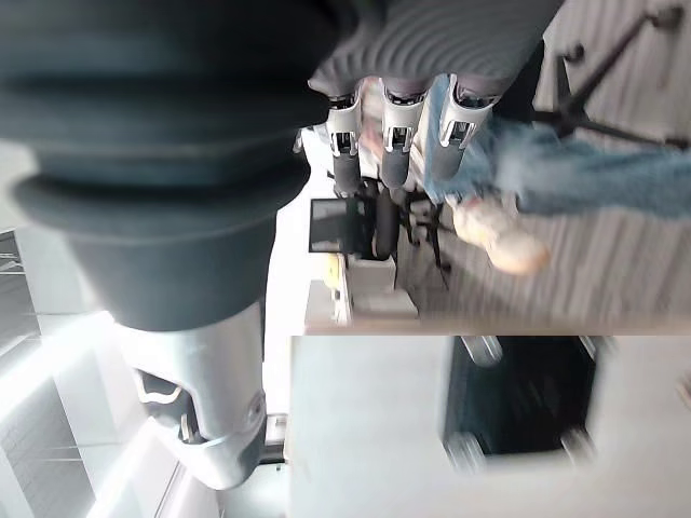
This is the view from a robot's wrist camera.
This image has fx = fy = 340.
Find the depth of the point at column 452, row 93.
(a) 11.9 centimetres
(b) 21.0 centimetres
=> a
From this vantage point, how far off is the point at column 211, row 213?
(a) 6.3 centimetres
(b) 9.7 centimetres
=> a
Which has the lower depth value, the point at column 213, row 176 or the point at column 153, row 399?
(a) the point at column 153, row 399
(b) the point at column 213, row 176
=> b
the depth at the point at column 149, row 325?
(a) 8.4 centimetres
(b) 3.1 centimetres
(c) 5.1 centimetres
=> a
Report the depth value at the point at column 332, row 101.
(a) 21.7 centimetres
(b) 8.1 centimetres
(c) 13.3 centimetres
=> c
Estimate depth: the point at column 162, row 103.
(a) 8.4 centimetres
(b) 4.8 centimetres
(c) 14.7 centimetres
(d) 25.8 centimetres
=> b
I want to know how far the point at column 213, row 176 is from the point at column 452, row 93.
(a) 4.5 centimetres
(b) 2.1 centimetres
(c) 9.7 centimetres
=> c
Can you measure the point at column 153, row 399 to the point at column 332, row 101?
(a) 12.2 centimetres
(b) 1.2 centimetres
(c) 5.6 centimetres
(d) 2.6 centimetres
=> a
